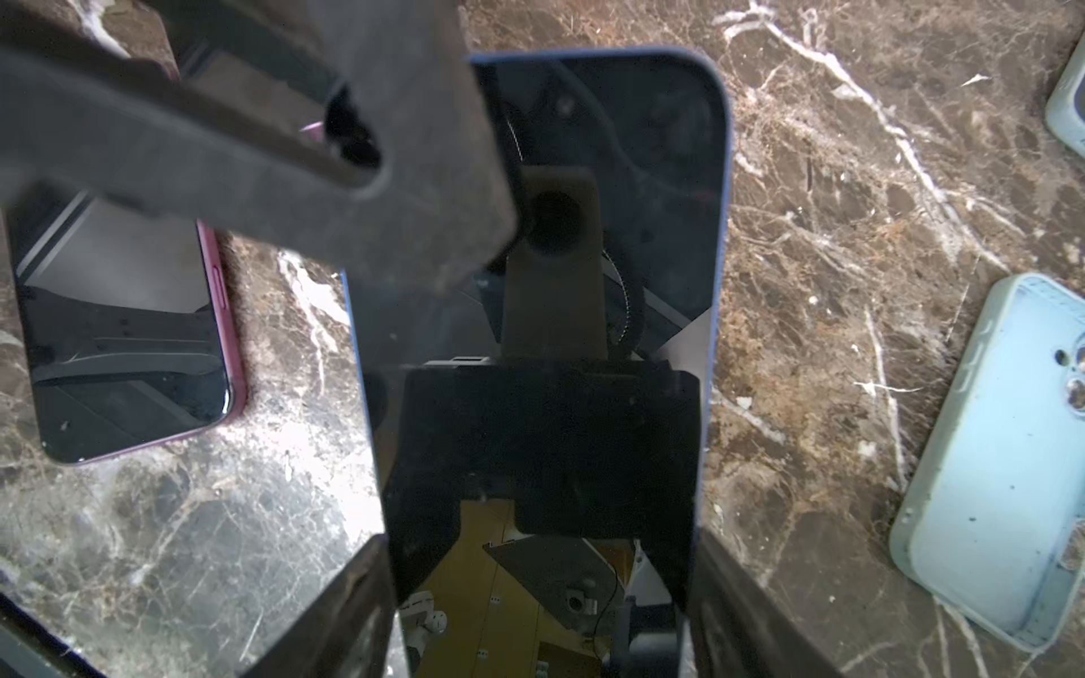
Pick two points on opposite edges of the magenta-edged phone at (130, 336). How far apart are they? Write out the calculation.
Real size ≈ 9.1 cm
Edges: (110, 205), (148, 444)
Apparent size = √((148 − 110)² + (444 − 205)²) = 242 px
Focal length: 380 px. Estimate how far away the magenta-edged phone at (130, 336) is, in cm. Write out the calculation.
Depth = focal length × real size / apparent size = 380 × 9.1 / 242 = 14.3 cm
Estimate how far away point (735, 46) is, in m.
0.192
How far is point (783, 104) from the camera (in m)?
0.190
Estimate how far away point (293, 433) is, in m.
0.155
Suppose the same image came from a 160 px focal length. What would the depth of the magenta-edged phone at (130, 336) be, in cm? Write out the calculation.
Depth = focal length × real size / apparent size = 160 × 9.1 / 242 = 6.0 cm
